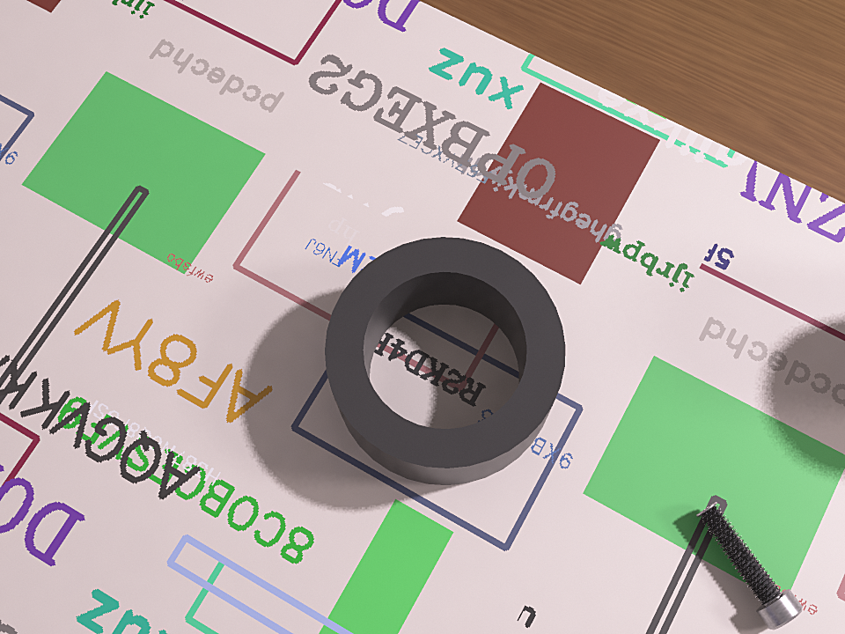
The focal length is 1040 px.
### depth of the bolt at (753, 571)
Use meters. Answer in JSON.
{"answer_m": 0.48}

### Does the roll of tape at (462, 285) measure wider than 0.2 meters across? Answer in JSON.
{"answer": false}

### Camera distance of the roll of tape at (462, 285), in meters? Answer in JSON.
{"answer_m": 0.51}

